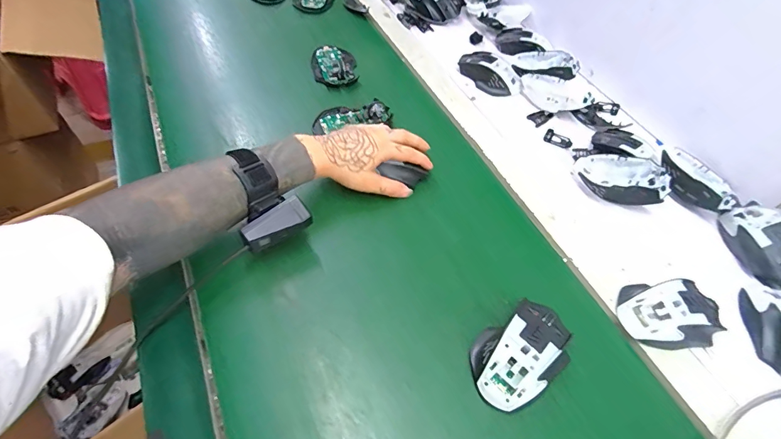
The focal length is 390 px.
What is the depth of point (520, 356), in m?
0.370
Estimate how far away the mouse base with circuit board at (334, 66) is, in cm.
65.7
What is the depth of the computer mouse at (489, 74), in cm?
67.5
